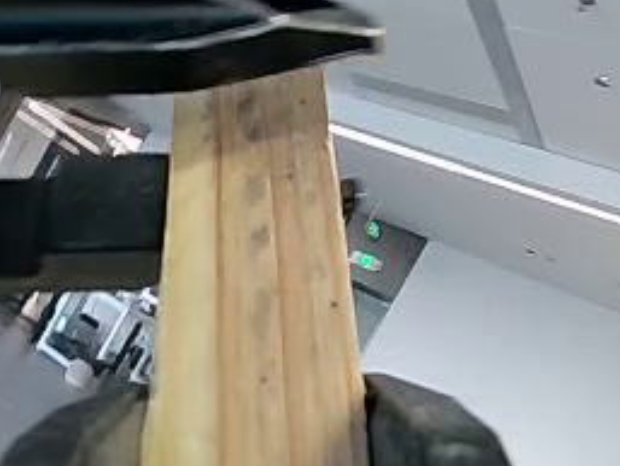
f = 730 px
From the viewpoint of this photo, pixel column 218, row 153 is 114 mm away.
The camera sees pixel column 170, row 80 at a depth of 117 mm.
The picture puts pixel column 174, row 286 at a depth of 103 mm.
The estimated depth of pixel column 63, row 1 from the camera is 113 mm.
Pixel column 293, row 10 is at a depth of 122 mm.
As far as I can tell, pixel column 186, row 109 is 120 mm from the camera.
